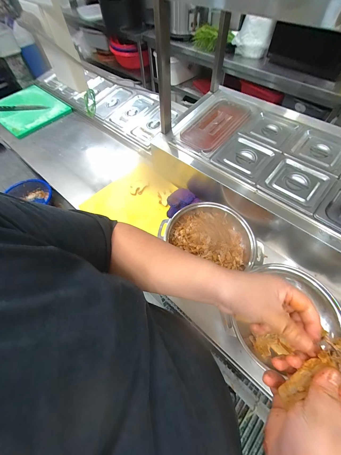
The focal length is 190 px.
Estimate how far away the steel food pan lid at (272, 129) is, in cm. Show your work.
Opposite edges: (239, 133), (299, 125)
Actual span ~ 21.9 cm
Span in the image = sqrt((299 - 239)**2 + (133 - 125)**2) = 61 px
Distance = focal length * actual span / span in the image = 190 * 21.9 / 61 = 68.2 cm
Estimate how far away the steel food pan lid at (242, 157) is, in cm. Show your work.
Opposite edges: (212, 161), (280, 153)
Actual span ~ 23.6 cm
Span in the image = sqrt((280 - 212)**2 + (161 - 153)**2) = 68 px
Distance = focal length * actual span / span in the image = 190 * 23.6 / 68 = 65.9 cm
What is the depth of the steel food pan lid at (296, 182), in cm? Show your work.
Opposite edges: (268, 171), (322, 201)
Actual span ~ 19.2 cm
Span in the image = sqrt((322 - 268)**2 + (201 - 171)**2) = 62 px
Distance = focal length * actual span / span in the image = 190 * 19.2 / 62 = 58.8 cm
